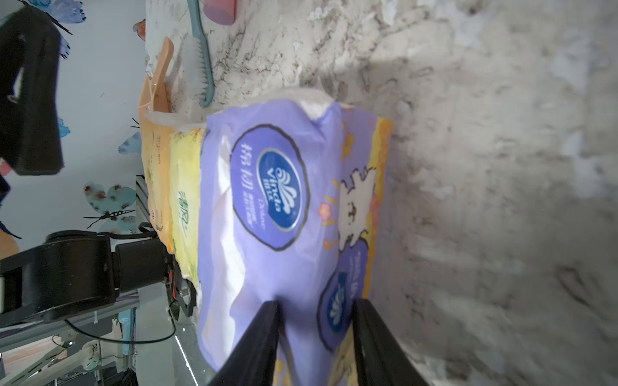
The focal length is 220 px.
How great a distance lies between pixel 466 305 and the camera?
8.8 centimetres

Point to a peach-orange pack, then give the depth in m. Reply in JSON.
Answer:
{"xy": [152, 188], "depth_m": 0.219}

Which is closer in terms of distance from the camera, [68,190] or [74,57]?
[74,57]

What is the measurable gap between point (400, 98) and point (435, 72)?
0.016 meters

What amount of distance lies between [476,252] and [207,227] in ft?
0.416

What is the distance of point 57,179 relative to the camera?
437 mm

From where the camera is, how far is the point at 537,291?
0.075 meters

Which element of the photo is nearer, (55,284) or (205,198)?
(205,198)

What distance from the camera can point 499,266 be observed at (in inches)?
3.19

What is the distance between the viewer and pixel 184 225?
0.539 ft

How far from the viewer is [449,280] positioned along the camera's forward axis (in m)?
0.092

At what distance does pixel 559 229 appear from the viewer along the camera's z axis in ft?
0.232

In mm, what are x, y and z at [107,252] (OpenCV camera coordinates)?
(-254, 71, 268)

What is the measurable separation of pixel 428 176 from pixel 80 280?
0.348 m

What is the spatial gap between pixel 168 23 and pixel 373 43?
1.207 feet

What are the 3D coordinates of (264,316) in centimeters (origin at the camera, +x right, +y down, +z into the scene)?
(-1.7, 4.3, 8.1)

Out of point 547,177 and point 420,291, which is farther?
point 420,291

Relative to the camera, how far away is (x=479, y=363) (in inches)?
3.39
